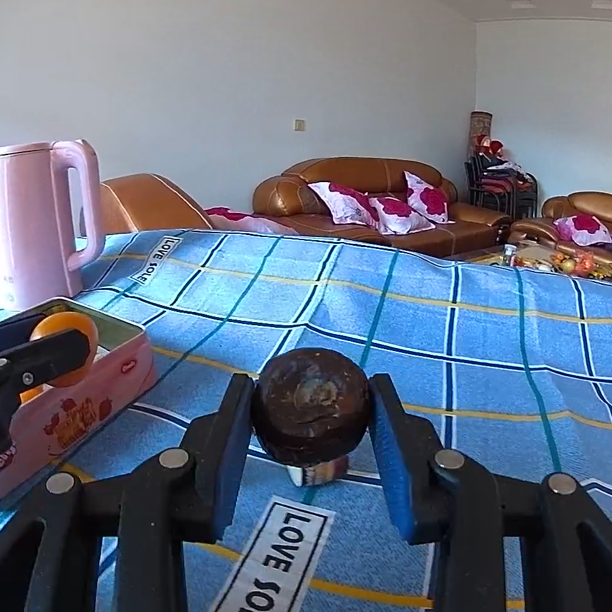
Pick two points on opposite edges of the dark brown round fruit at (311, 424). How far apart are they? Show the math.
Actual size ≈ 3.5 cm
Edge pixels: (311, 348), (311, 466)
Size in the image = 466 − 348 = 118 px
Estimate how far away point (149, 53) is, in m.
1.977
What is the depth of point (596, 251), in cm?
235.8
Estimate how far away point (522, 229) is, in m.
2.974
